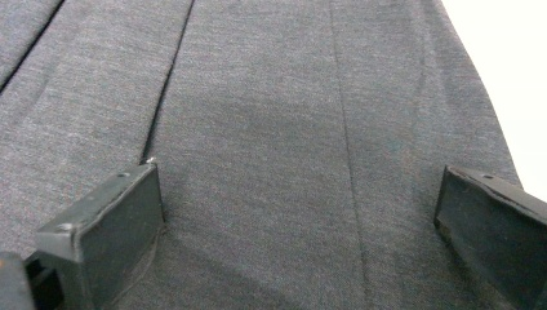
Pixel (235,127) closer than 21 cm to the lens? yes
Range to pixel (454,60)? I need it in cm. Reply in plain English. Roughly 10.6 cm from the viewpoint.
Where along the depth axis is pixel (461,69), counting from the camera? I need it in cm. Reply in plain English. 10.3 cm, roughly.
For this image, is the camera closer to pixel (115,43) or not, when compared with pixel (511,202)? no
